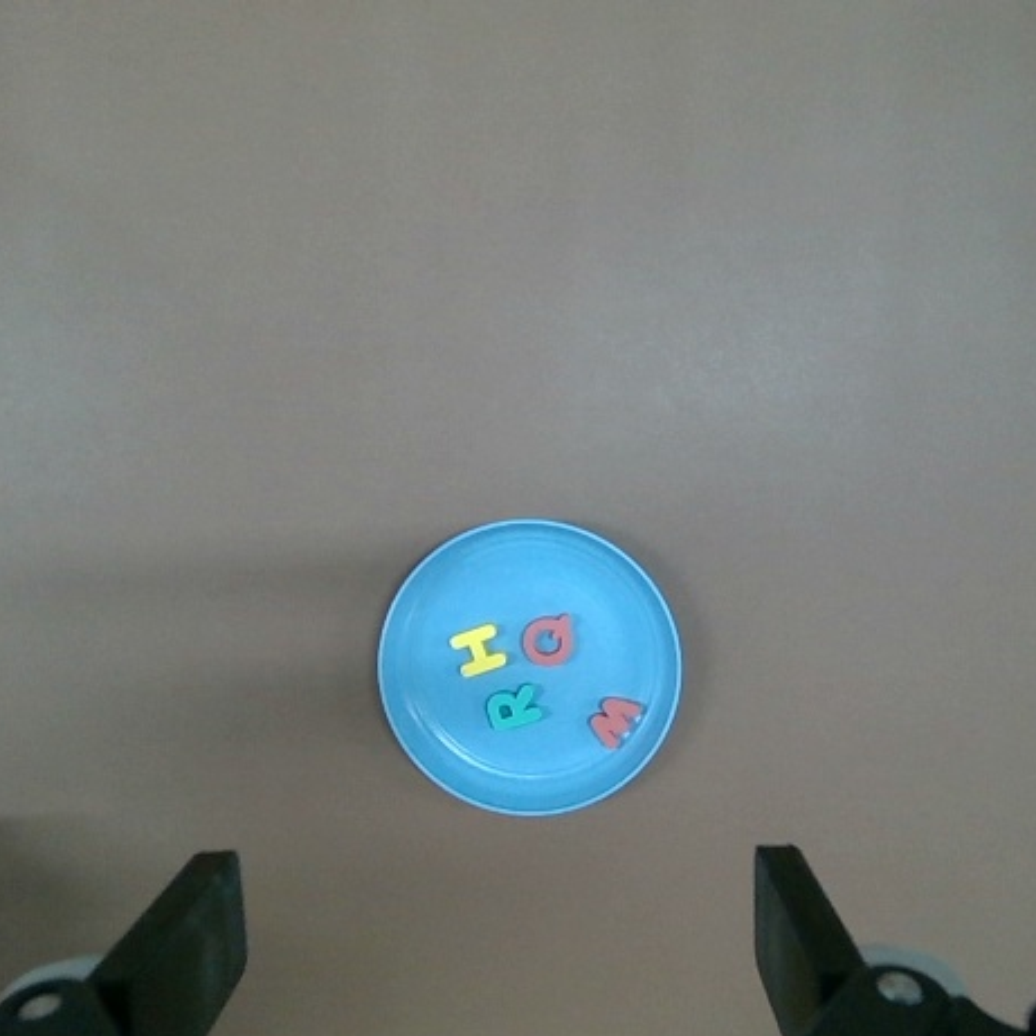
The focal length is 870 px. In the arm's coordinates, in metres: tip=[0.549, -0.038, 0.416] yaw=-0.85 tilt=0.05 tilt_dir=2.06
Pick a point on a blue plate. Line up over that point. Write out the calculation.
Blue plate: at (531, 657)
Where the gripper would land: (564, 567)
Offset right in the image ≈ -0.022 m
Offset up in the image ≈ -0.059 m
Image right, in the arm's axes = (cos(yaw), sin(yaw)) = (cos(-0.85), sin(-0.85)) = (0.660, -0.751)
Image up, in the arm's axes = (-sin(yaw), cos(yaw)) = (0.751, 0.660)
Move = offset right × image right + offset up × image up = -0.022 × (0.660, -0.751) + (-0.059) × (0.751, 0.660) = (-0.059, -0.022) m
New position = tip + move = (0.549, -0.038) + (-0.059, -0.022) = (0.490, -0.060) m
Distance to move = √((-0.059)² + (-0.022)²) = 0.063 m
Already lined up (within 0.02 m)? 0.063 ≥ 0.02, so no
